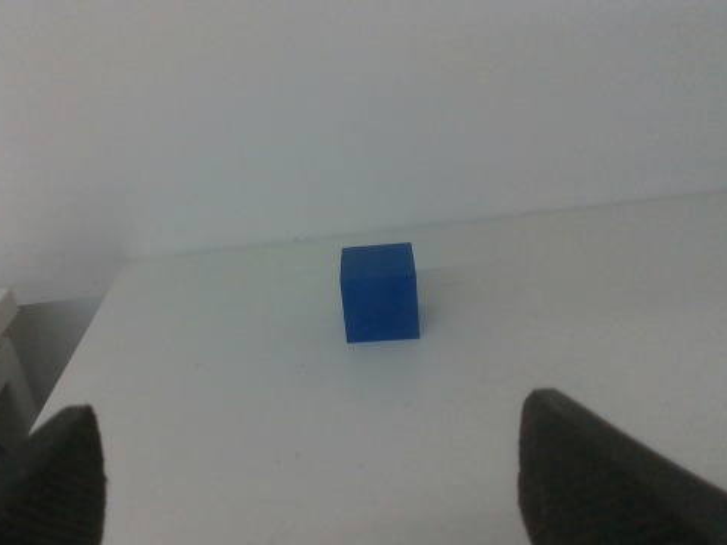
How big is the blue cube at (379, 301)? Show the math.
Actual span: about 6.7 cm
Endpoints: (375, 245), (383, 340)
Span in the image = sqrt((383 - 375)^2 + (340 - 245)^2) = 95 px
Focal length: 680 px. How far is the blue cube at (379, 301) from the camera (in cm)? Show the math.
Distance from the camera = focal length * actual span / span in the image = 680 * 6.7 / 95 = 48.0 cm
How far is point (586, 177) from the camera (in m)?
0.622
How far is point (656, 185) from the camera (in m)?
0.622
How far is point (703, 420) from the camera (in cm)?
36.1
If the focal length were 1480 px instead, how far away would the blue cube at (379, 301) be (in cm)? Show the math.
Distance from the camera = focal length * actual span / span in the image = 1480 * 6.7 / 95 = 104.4 cm
